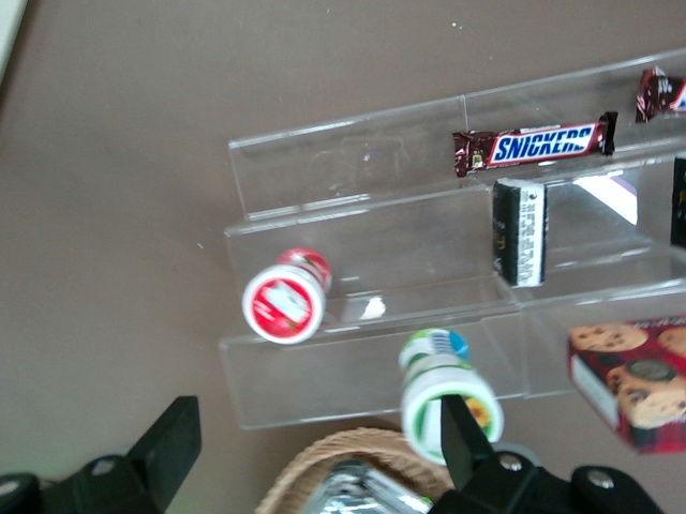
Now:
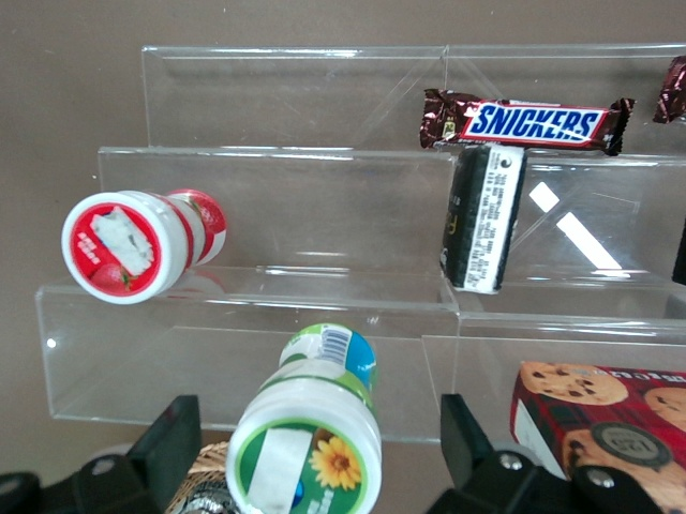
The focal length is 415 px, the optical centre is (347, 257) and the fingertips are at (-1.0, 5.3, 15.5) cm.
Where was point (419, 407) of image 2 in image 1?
[503, 373]
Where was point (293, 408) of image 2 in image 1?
[439, 387]
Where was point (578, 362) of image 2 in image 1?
[609, 321]
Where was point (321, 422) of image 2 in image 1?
[460, 391]
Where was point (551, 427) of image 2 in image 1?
[598, 369]
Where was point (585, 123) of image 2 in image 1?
[582, 136]
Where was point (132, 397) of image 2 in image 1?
[300, 405]
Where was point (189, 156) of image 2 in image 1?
[292, 225]
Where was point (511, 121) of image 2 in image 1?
[525, 146]
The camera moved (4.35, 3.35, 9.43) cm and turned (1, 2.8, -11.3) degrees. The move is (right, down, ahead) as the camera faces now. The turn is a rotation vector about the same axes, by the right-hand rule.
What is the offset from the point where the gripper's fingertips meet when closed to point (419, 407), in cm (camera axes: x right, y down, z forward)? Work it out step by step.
Match in image 1: (503, 373)
Lens distortion: small
With the camera's turn undone = (503, 373) rotated by (-1, -2.8, 11.3) degrees = (455, 405)
Parallax in x = 455 − 419 = 36 px
Pixels from centre = 455 − 347 = 108 px
Depth = (focal length × move right − pixels from centre × move ahead) ÷ parallax = (415 × 4.35 − 108 × 9.43) ÷ 36 = (1805.25 − 1018.44) ÷ 36 = 786.81 ÷ 36 = 21.9 cm
Right of the camera = (x − centre x) × depth ÷ focal length = (419 − 347) × 21.9 ÷ 415 = 3.8 cm
Down from the camera = (y − centre y) × depth ÷ focal length = (407 − 257) × 21.9 ÷ 415 = 7.9 cm
From the fingertips = (right, down, depth) − fingertips = (3.8, 7.9, 21.9) − (-1.0, 5.3, 15.5) = (4.8, 2.6, 6.4) cm
Would the fingertips close on that exact spot? no
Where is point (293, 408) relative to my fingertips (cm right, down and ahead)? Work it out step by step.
Match in image 1: (439, 387)
Lens distortion: small
With the camera's turn undone = (439, 387) rotated by (-1, -2.8, 11.3) degrees = (391, 407)
Parallax in x = 391 − 293 = 98 px
Pixels from centre = 391 − 347 = 44 px
Depth = (focal length × move right − pixels from centre × move ahead) ÷ parallax = (415 × 4.35 − 44 × 9.43) ÷ 98 = (1805.25 − 414.92) ÷ 98 = 1390.33 ÷ 98 = 14.2 cm
Right of the camera = (x − centre x) × depth ÷ focal length = (293 − 347) × 14.2 ÷ 415 = -1.8 cm
Down from the camera = (y − centre y) × depth ÷ focal length = (408 − 257) × 14.2 ÷ 415 = 5.2 cm
From the fingertips = (right, down, depth) − fingertips = (-1.8, 5.2, 14.2) − (-1.0, 5.3, 15.5) = (-0.8, -0.1, -1.3) cm
Would the fingertips close on that exact spot? yes
